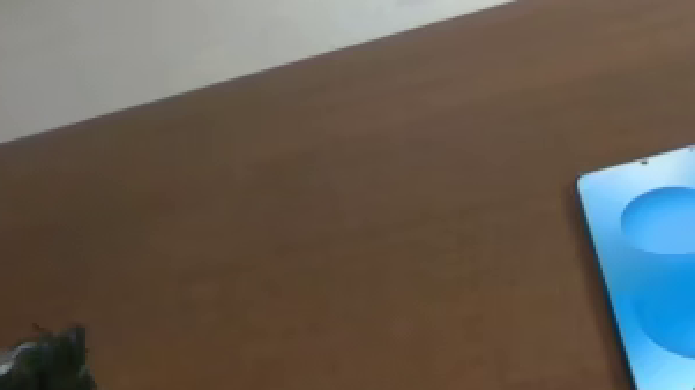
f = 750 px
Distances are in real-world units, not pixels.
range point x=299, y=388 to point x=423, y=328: 0.061 m
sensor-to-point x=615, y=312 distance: 0.304 m
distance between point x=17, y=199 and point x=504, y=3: 0.413 m
